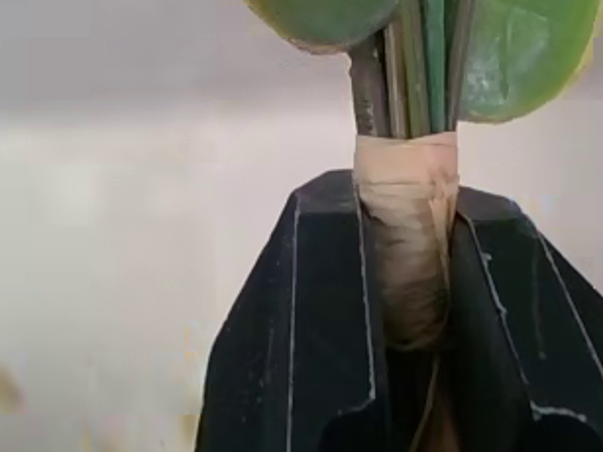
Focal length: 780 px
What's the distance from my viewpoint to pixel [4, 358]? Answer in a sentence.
The camera is separated from pixel [4, 358] by 21.7cm.
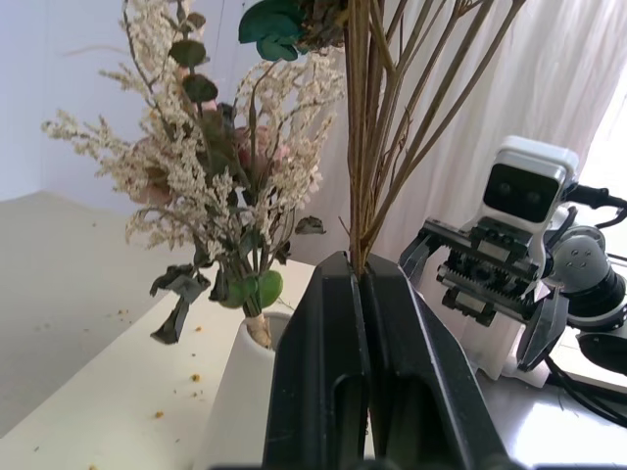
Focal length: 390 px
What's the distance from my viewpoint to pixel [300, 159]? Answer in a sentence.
The camera is separated from pixel [300, 159] by 22.0cm.
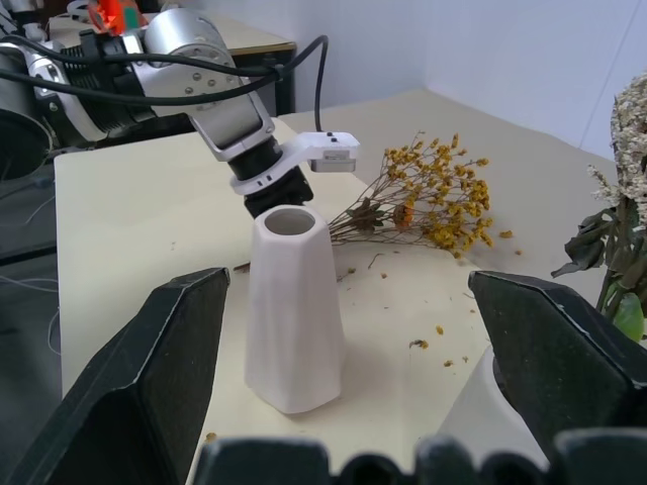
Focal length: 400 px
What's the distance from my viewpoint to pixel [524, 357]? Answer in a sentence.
The camera is separated from pixel [524, 357] by 8.1cm.
